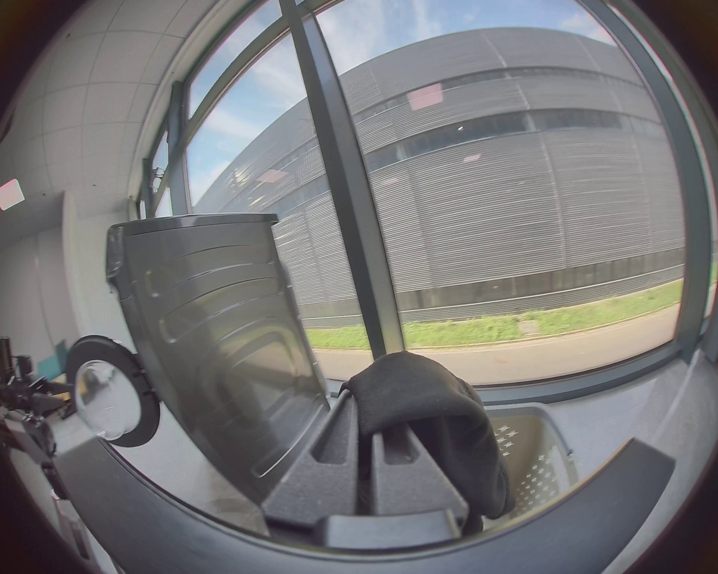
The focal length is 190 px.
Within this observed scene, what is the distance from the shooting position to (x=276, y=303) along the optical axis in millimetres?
476

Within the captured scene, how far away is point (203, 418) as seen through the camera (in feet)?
0.850

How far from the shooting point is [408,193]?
1.918 feet

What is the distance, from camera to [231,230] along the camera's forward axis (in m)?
0.381

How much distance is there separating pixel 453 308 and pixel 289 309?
0.525 meters

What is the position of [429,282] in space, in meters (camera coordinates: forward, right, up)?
(0.637, 0.238, 0.014)

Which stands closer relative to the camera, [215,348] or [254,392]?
[215,348]

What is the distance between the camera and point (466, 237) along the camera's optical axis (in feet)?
1.780

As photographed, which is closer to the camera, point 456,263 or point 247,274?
point 247,274

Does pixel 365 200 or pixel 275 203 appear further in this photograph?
pixel 275 203

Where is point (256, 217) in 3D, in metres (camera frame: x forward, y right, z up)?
(0.447, -0.263, 0.179)

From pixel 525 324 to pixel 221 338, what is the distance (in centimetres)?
85.2

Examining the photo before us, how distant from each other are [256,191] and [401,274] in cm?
85.0

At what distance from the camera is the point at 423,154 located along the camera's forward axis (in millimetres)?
528

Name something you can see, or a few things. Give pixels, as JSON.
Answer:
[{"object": "garment", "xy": [427, 403]}]

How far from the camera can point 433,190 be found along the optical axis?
546 millimetres

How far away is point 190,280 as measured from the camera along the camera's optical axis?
294 mm

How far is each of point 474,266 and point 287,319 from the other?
579mm
